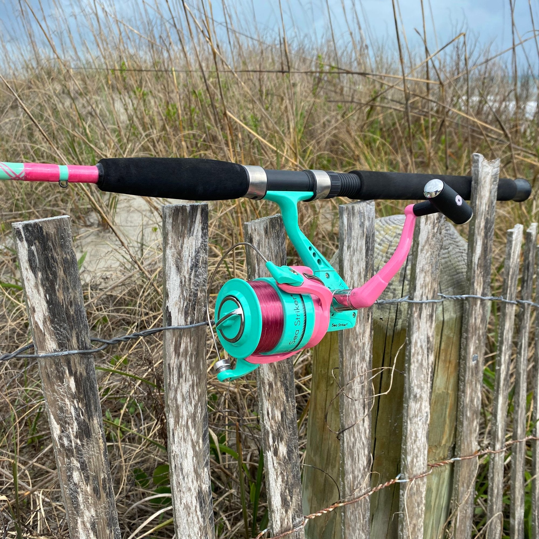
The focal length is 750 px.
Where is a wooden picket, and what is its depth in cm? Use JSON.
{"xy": [473, 339], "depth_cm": 77.0}
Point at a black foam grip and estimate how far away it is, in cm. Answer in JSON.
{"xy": [419, 181], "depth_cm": 65.6}
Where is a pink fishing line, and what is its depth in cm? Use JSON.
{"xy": [269, 315], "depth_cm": 52.9}
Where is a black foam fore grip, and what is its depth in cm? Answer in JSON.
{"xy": [174, 178], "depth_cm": 52.0}
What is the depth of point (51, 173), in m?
0.464
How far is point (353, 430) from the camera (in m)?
0.688
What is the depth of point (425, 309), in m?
0.717
